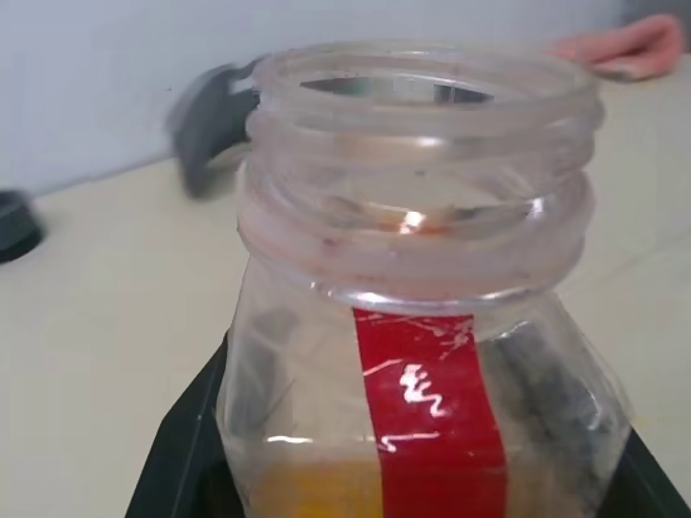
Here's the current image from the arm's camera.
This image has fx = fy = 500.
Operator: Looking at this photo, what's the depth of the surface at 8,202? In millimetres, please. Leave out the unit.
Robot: 396
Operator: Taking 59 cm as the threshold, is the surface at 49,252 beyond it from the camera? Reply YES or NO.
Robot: NO.
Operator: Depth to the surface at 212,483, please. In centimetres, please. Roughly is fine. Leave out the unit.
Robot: 6
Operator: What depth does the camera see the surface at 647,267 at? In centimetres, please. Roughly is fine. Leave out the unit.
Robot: 30
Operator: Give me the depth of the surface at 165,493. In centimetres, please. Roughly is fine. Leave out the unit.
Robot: 6
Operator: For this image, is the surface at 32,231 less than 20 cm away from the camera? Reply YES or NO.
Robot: NO.
